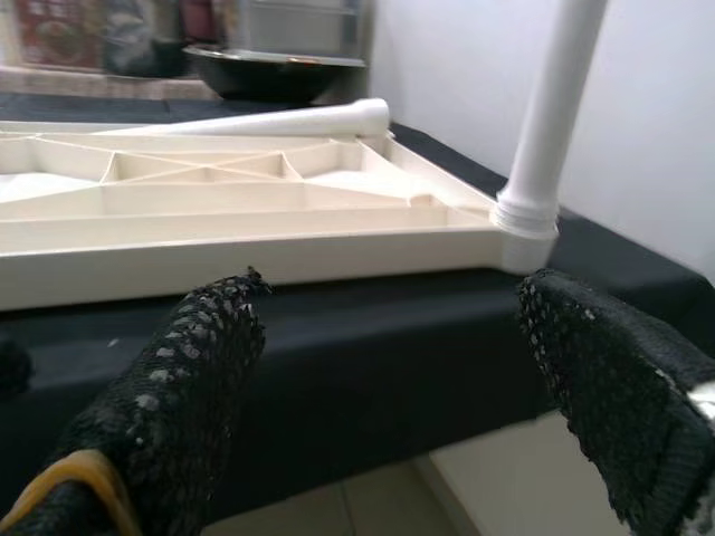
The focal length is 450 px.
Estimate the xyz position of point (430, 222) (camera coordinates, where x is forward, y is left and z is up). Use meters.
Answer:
(0.383, -0.062, 0.032)

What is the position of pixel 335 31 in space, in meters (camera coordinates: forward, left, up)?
(0.917, 0.043, 0.464)

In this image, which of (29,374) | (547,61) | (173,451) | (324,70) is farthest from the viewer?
(324,70)

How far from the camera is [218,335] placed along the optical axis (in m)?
0.078

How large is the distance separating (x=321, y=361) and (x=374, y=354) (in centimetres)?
3.6

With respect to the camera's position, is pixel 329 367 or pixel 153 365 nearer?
pixel 153 365

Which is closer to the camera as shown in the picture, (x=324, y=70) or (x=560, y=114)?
(x=560, y=114)

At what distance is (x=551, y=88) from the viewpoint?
1.033ft

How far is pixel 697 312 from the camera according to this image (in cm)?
41.7

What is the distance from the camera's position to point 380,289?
1.058 ft

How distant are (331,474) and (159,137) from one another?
0.392 m

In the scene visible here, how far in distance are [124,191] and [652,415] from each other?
358 millimetres

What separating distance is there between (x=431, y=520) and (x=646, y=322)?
91.8cm

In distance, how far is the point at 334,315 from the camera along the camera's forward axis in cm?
29.0

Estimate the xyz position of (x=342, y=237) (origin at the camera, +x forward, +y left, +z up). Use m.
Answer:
(0.315, 0.010, 0.016)

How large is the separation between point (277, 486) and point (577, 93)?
329 mm

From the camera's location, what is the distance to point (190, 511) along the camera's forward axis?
0.206ft

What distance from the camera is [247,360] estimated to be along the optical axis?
9.1 centimetres

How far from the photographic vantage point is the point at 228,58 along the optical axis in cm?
92.1

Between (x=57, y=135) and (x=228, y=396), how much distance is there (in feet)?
1.610

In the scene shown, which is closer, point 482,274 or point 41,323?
point 41,323

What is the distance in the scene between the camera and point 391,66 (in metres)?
0.943

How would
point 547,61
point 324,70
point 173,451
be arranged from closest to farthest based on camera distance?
point 173,451 → point 547,61 → point 324,70
